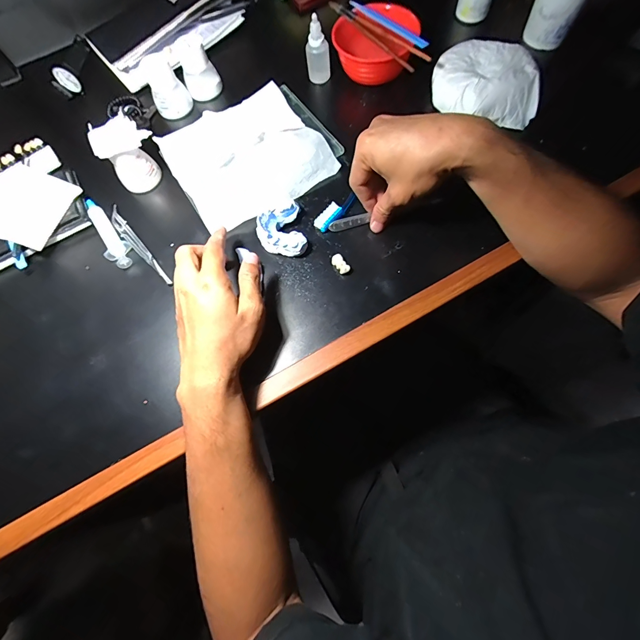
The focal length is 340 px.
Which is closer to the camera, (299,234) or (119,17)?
(299,234)

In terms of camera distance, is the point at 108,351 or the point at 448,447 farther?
the point at 448,447

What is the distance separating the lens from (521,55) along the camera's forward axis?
1.327ft

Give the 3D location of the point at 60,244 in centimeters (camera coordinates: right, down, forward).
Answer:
(-32.5, -9.4, 42.1)

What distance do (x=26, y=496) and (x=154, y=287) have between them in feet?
0.766

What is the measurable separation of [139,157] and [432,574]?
1.706 ft

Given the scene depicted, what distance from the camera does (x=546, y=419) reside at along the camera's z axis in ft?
1.722

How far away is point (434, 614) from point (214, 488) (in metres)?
0.183

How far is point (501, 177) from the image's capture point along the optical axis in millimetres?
288

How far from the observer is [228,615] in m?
0.270

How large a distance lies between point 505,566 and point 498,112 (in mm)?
457

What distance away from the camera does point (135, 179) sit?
0.425 metres

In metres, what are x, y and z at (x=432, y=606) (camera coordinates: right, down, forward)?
(0.077, 0.197, 0.230)

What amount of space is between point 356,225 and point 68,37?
0.595 meters

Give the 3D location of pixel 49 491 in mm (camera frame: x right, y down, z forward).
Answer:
(-258, 163, 320)

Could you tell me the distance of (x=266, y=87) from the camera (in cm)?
45.1

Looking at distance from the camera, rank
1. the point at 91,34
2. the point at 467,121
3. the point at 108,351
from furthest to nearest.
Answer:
1. the point at 91,34
2. the point at 108,351
3. the point at 467,121

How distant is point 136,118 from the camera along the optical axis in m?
0.478

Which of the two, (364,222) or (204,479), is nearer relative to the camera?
(204,479)

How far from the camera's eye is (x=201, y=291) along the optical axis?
30.4 centimetres

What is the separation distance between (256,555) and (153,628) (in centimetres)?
97.4

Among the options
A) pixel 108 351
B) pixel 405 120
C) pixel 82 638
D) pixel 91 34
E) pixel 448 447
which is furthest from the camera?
pixel 82 638

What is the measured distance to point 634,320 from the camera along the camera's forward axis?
1.012 ft
